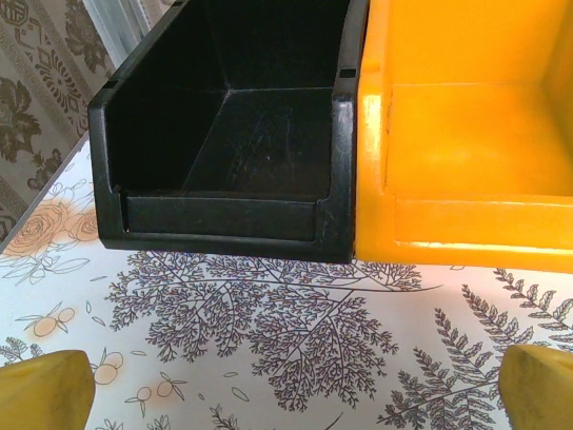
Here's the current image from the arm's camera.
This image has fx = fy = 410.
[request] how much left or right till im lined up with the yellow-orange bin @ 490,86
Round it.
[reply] 13 centimetres to the right
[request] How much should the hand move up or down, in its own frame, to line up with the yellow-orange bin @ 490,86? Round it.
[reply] 3 centimetres up
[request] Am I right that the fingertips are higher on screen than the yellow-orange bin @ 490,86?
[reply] no
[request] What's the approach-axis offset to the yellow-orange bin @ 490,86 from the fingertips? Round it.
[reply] 21 centimetres
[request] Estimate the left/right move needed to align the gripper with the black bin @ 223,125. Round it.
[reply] 5 centimetres to the left
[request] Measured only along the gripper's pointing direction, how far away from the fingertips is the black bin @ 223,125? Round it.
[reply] 22 centimetres
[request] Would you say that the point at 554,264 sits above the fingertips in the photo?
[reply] yes
